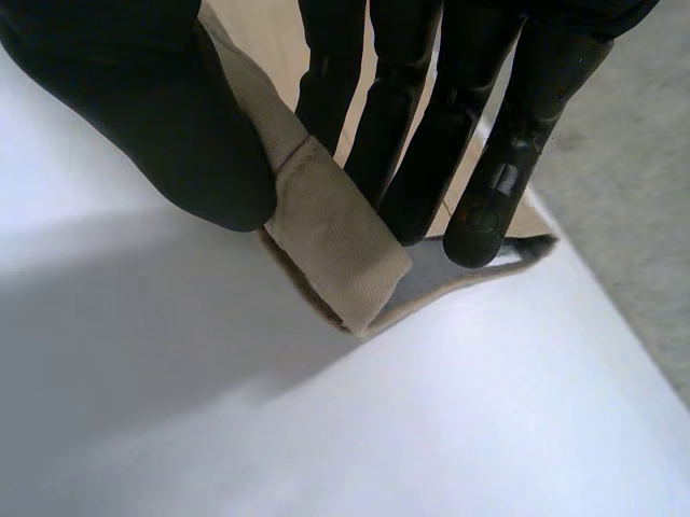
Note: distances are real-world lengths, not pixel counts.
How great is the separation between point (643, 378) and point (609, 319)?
0.080 metres

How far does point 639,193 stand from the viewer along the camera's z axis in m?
0.511

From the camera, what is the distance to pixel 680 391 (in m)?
0.539

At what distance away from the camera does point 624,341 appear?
1.759 ft

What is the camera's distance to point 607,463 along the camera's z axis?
0.437 meters

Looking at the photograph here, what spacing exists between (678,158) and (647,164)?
0.029m

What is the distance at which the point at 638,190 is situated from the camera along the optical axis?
511mm

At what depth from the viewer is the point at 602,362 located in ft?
1.637

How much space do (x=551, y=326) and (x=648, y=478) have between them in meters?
0.188

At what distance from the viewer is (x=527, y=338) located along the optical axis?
17.84 inches

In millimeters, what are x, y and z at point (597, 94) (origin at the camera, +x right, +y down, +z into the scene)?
(312, -196, 511)

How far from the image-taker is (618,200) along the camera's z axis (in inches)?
20.71

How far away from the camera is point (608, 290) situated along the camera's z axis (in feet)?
1.827

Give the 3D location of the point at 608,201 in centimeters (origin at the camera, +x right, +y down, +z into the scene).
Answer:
(33.8, -6.7, 53.3)

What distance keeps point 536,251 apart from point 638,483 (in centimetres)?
26.9

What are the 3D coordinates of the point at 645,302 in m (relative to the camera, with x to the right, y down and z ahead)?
(0.387, 0.060, 0.535)

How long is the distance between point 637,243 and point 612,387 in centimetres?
18.0

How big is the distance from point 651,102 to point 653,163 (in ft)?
0.226
